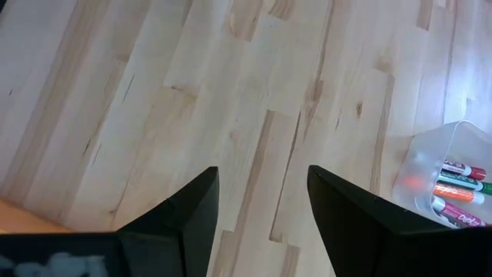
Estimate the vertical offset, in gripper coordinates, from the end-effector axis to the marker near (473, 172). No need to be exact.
It's 0.12 m down in the gripper's frame.
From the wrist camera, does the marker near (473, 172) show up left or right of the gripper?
Going by the photo, right.
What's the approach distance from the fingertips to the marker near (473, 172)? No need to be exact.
Estimated 0.22 m.
